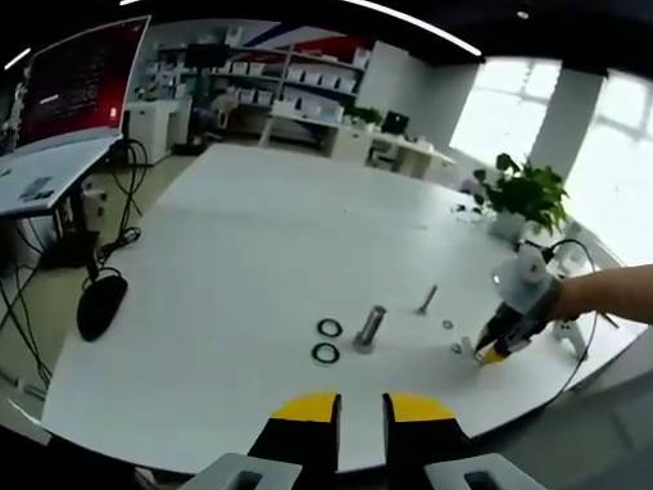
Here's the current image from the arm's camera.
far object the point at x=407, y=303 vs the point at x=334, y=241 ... the point at x=334, y=241
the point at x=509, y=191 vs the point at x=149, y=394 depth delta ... 647 mm
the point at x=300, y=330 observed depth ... 352 mm
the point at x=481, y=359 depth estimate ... 344 mm
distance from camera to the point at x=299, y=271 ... 462 mm
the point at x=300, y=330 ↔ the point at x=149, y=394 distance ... 216 mm
